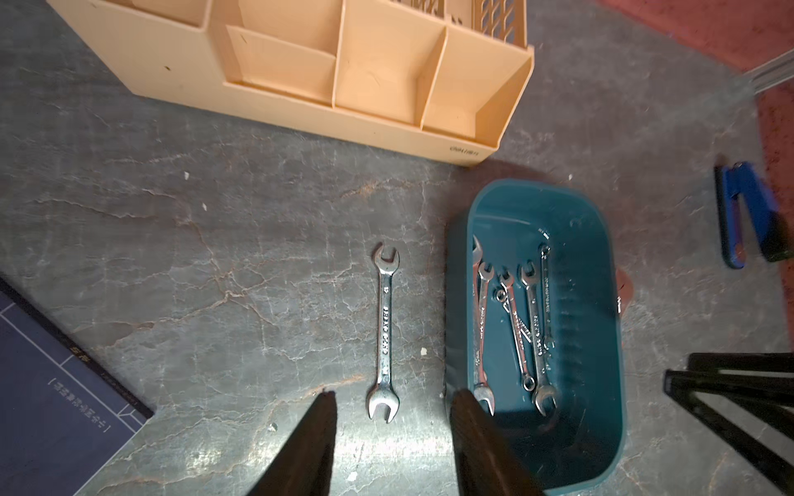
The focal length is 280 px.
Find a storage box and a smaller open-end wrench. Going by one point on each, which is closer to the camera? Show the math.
Storage box: pixel (395, 76), depth ~ 27.0 cm
Smaller open-end wrench: pixel (527, 381), depth ~ 30.1 cm
Comparison: 27.0 < 30.1
Closer to the camera: storage box
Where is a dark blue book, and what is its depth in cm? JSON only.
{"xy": [70, 416], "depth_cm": 18.8}
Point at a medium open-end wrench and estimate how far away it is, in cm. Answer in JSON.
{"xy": [381, 395], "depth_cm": 25.3}
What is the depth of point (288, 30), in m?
0.23
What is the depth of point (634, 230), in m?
0.39
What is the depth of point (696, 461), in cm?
36.0
